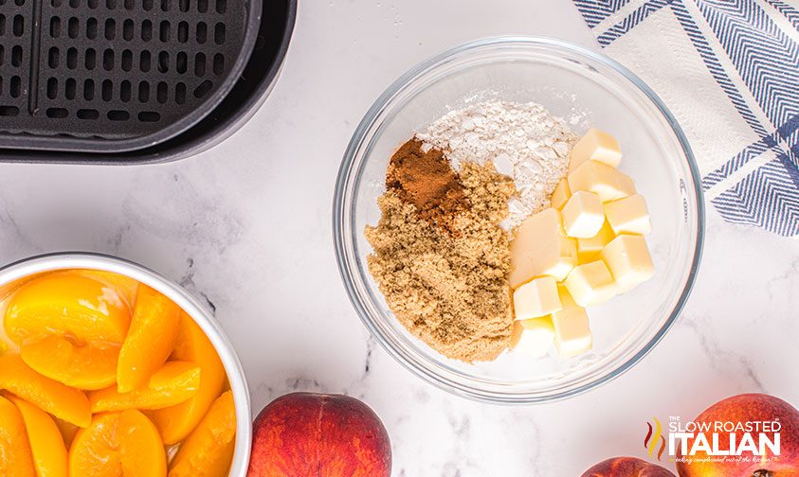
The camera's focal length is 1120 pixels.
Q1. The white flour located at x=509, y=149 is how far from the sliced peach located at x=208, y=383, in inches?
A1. 7.7 in

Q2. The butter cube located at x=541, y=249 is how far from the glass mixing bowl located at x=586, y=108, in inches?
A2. 3.7 in

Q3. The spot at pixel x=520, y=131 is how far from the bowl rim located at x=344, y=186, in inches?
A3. 3.8 in

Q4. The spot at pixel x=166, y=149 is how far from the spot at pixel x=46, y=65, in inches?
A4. 3.1 in

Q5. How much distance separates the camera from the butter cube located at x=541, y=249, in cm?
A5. 56.2 cm

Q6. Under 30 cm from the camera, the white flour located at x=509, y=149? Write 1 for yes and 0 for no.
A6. 0

